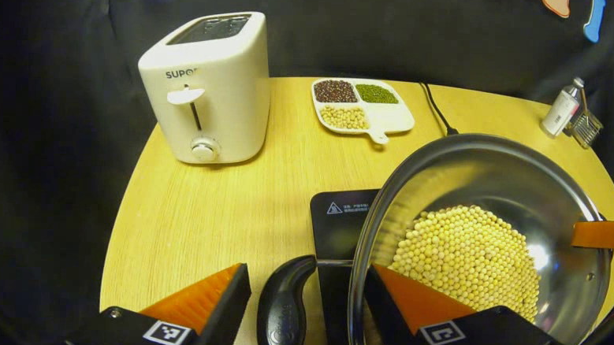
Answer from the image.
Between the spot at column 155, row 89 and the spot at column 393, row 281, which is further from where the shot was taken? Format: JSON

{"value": "spot at column 155, row 89"}

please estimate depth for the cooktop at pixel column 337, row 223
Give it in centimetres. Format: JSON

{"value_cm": 21.3}

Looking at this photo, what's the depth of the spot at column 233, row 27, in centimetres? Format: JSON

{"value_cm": 28.9}

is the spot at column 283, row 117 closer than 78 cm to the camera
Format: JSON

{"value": true}

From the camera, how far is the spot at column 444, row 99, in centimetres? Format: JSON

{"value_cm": 44.5}

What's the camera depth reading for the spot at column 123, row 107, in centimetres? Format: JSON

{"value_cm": 37.8}

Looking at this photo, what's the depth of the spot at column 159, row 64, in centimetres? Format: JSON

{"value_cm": 18.2}

